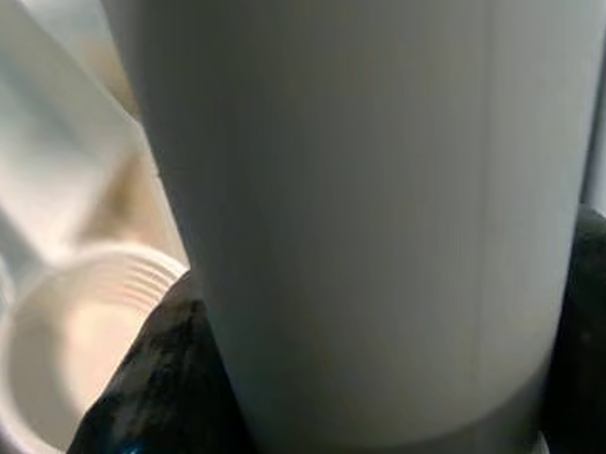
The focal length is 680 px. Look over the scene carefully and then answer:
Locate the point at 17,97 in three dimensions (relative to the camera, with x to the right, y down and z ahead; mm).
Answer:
(-107, -49, 251)

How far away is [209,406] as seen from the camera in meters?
0.064

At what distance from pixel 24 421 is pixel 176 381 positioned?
6.07 inches

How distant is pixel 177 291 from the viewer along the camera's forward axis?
0.248ft

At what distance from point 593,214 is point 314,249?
0.125ft

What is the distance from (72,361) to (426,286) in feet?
0.588

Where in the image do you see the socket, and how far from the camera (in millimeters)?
(69, 361), 210 millimeters

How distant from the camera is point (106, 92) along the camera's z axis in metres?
0.253

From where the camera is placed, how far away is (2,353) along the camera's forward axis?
0.659 feet

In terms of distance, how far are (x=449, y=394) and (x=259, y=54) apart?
0.110 feet

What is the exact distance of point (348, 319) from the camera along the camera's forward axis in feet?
0.181

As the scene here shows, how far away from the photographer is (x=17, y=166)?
0.229 meters

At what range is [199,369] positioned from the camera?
0.065 metres

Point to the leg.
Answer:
[344,110]

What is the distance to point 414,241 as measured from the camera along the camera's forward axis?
0.171ft

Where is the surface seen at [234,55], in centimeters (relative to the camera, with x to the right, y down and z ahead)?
(-0.5, -1.3, 5.2)
